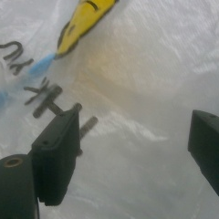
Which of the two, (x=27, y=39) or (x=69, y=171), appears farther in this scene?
(x=27, y=39)

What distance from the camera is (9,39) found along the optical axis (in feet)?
0.852

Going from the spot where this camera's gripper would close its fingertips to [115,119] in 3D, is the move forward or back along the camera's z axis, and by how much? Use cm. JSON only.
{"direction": "forward", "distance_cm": 7.4}

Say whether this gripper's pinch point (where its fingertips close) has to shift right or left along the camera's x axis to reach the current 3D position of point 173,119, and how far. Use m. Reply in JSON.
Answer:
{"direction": "right", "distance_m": 0.046}

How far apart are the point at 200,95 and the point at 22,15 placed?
25.4cm

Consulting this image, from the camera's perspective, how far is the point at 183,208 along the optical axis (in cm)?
15.0

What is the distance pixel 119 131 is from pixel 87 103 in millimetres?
46

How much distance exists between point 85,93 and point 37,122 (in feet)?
0.180

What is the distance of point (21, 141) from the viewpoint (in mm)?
193

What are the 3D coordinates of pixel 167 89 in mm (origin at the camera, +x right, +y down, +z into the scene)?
(56, -20, 189)

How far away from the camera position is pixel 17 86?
223 millimetres

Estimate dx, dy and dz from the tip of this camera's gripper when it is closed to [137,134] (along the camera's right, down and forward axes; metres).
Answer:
(0.012, 0.016, 0.065)

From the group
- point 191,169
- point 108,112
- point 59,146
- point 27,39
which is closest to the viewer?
point 59,146

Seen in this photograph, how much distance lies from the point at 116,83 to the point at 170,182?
104 mm

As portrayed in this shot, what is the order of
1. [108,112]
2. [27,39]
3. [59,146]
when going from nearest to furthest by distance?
[59,146], [108,112], [27,39]

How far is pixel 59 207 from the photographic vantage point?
0.534ft

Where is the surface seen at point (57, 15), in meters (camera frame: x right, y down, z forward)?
(-0.070, -0.125, 0.266)

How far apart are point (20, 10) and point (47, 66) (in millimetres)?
120

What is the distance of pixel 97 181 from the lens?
16.7 centimetres

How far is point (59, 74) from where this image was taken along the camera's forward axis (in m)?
0.219

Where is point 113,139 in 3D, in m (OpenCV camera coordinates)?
(0.004, 0.027, 0.179)

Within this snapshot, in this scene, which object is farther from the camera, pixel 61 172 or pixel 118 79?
pixel 118 79

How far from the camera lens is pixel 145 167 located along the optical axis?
0.546 ft

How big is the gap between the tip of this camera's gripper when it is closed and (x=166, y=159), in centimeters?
7.5

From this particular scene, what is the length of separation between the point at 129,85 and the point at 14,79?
0.132 m

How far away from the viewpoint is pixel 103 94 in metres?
0.200

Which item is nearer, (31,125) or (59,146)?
(59,146)
